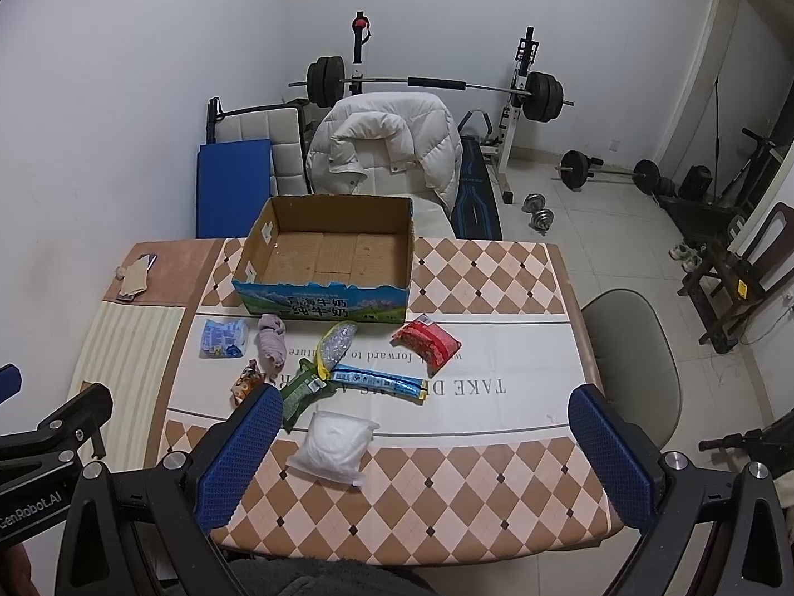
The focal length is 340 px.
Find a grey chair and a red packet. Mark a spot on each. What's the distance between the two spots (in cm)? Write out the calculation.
Grey chair: at (631, 355), depth: about 59.1 cm
Red packet: at (428, 344), depth: about 63.1 cm
Difference in the image plane: about 41.2 cm
Depth difference = 63.1 - 59.1 = 4.0 cm
Total distance = sqrt(difference in the image plane^2 + depth difference^2) = sqrt(41.2^2 + 4.0^2) = 41.4 cm
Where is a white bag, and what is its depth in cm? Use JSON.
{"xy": [335, 444], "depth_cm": 47.1}
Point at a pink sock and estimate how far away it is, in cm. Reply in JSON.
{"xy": [271, 341], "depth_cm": 59.2}
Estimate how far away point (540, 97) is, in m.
1.710
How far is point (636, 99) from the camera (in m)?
2.066
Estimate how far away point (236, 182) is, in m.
1.123
